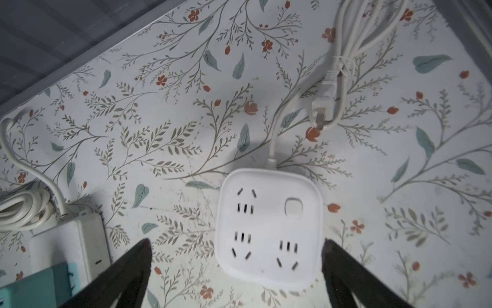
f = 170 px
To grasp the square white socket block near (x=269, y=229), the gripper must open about 3.8 inches.
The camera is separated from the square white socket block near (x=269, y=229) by 6.3 inches.
